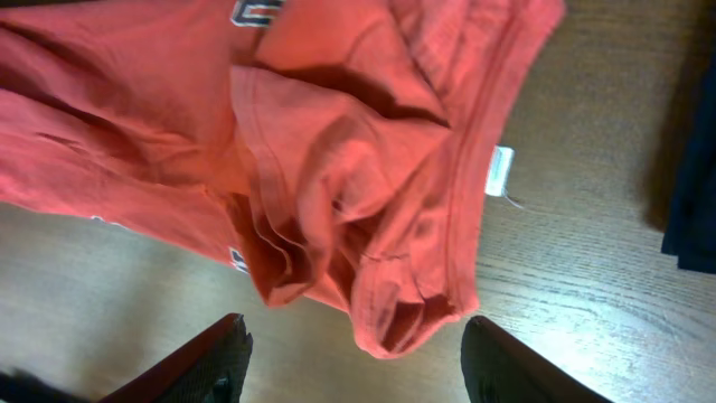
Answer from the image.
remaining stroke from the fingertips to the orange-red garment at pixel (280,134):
16.5 cm
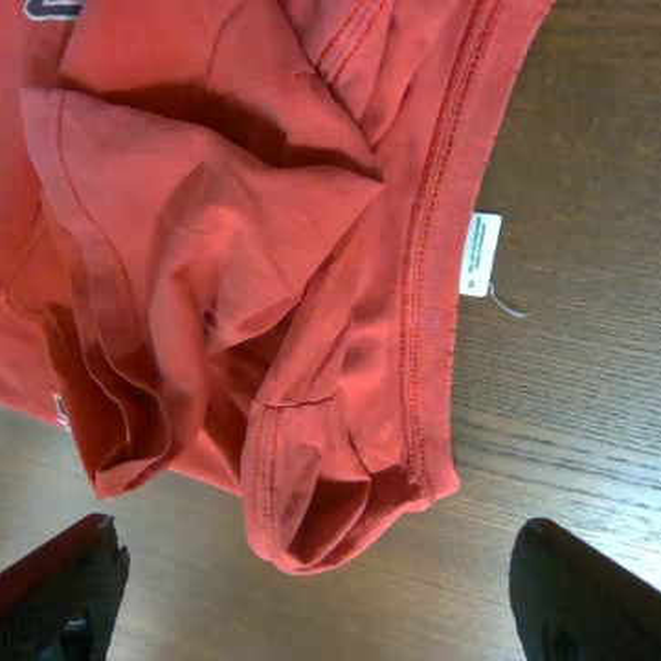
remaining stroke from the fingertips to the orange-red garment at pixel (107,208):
15.8 cm
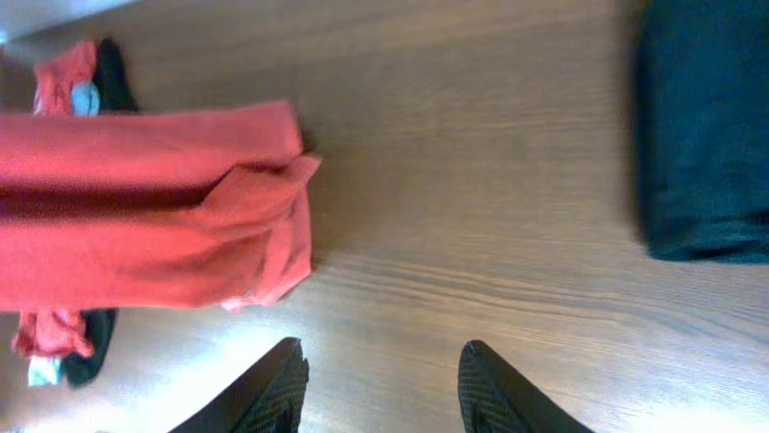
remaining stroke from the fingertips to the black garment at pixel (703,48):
22.4 cm
